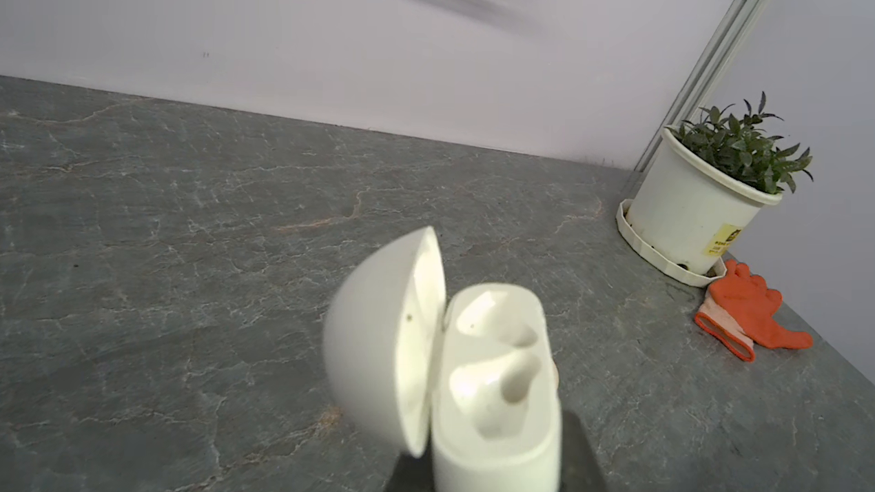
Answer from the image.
Which way should the potted plant be pushed to move it toward the nearest side edge of the photo, right or left? right
If the camera pans left, will the orange glove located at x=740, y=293 drift toward the middle of the frame? no
